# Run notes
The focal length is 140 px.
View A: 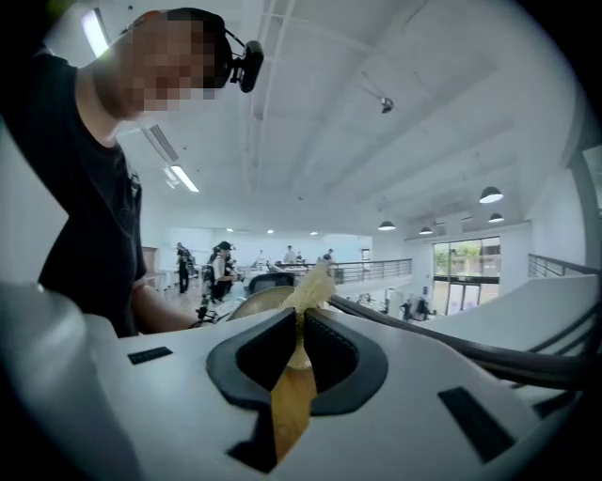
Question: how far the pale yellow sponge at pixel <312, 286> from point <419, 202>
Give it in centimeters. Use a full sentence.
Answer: The 3D distance between the pale yellow sponge at pixel <312, 286> and point <419, 202> comes to 666 cm.

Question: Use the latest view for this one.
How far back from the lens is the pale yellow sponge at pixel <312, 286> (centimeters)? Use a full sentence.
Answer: The camera sees the pale yellow sponge at pixel <312, 286> at a depth of 11 cm.

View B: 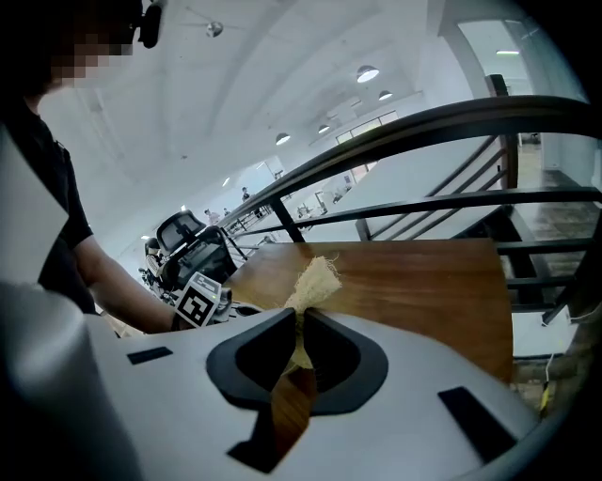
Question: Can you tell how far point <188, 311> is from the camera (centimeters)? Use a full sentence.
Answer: Looking through the camera, point <188, 311> is about 18 cm away.

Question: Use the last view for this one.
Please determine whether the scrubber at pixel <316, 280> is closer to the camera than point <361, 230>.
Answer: Yep

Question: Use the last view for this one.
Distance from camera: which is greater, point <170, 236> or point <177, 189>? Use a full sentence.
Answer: Depth comparison of point <170, 236> and point <177, 189>: the farther is point <177, 189>.

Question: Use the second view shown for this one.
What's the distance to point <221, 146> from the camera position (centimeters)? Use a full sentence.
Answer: Along the camera's viewing axis, point <221, 146> is 387 cm out.

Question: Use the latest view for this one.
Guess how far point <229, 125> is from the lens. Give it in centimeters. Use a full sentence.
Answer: The z-distance from the camera to point <229, 125> is 358 cm.

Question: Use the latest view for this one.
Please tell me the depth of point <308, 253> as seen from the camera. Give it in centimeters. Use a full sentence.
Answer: Judging by eye, point <308, 253> is 56 cm from the camera.

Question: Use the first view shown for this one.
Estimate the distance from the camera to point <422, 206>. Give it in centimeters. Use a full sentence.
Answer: Point <422, 206> has a depth from the camera of 463 cm.

